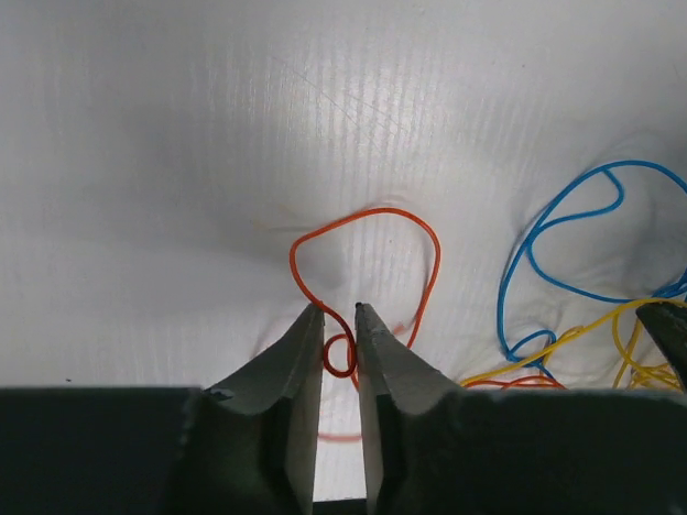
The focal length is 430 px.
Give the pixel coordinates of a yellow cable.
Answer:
(562, 343)

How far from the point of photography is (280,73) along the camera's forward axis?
12.8cm

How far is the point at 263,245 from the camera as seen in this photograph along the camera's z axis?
148 mm

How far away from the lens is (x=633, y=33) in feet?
0.479

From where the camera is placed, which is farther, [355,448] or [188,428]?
[355,448]

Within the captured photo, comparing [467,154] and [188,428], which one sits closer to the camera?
[188,428]

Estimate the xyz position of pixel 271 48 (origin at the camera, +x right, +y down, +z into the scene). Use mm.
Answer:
(-21, -60, 125)

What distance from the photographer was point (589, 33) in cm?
14.3

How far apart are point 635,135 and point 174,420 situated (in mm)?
188

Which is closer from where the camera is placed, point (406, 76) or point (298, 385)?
point (298, 385)

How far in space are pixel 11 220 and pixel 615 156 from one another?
0.684 ft

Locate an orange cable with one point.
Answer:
[434,273]

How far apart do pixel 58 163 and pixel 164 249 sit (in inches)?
1.51

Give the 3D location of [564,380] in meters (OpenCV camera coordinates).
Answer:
(0.106, 0.059, 0.206)

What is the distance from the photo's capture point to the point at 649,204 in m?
0.176

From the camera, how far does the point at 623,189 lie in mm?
170

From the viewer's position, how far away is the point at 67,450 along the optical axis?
3.1 cm

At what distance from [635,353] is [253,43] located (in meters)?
0.216

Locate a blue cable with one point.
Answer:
[585,215]

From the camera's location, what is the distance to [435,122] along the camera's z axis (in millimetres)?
144
